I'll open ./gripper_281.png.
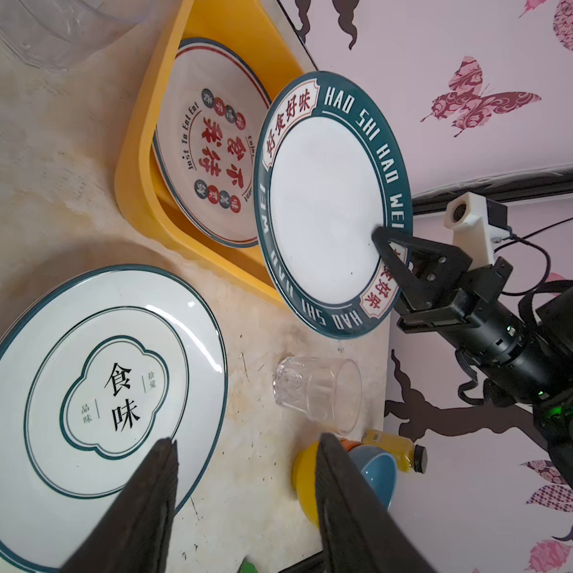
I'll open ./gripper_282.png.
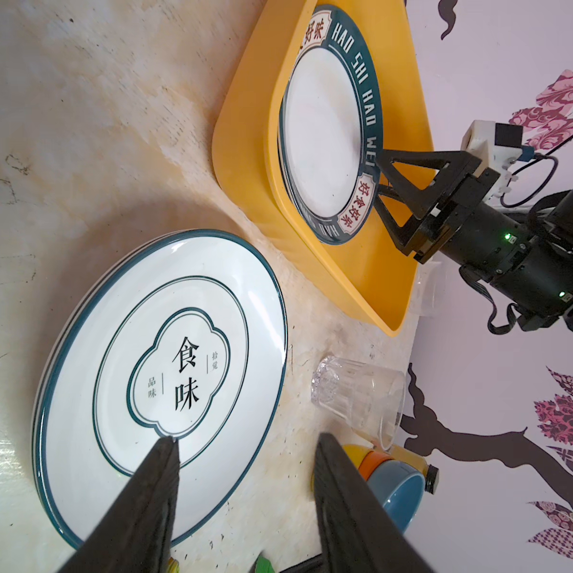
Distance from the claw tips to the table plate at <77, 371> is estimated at 109 millimeters.
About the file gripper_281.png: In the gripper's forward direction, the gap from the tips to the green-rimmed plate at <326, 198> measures 213 millimeters.
